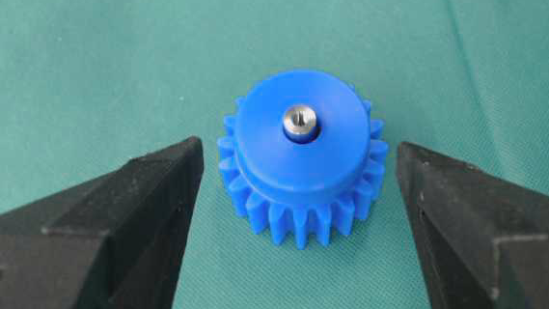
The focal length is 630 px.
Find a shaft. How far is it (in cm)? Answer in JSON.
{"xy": [300, 121], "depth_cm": 22.2}
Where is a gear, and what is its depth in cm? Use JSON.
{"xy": [300, 170], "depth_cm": 21.7}
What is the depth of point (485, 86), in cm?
28.3
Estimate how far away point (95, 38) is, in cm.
29.6
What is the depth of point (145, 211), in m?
0.11
